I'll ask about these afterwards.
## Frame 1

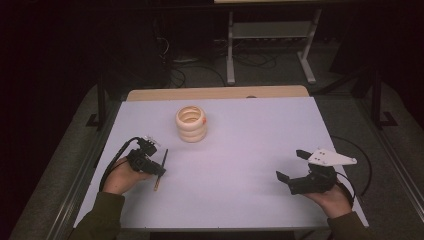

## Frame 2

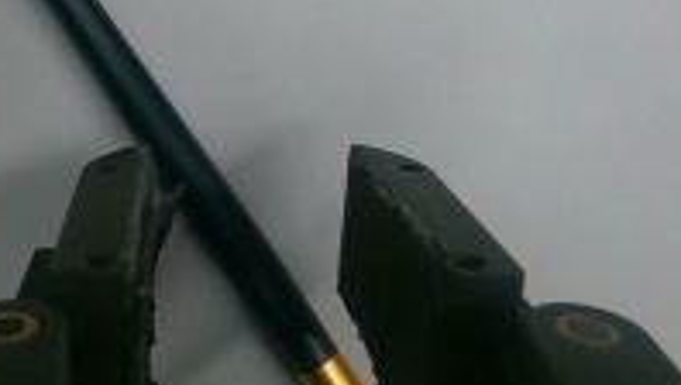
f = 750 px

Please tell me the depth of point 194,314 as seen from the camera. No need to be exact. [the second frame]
Looks like 12 centimeters.
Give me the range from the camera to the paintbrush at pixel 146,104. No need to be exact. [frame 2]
Estimated at 11 centimeters.
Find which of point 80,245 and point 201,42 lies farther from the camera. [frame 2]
Point 201,42 is further.
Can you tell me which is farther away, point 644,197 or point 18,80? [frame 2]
Point 644,197, it's more distant.
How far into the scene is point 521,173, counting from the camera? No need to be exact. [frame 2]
About 14 centimeters from the camera.
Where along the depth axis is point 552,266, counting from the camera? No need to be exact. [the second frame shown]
Point 552,266 sits about 14 centimeters away.
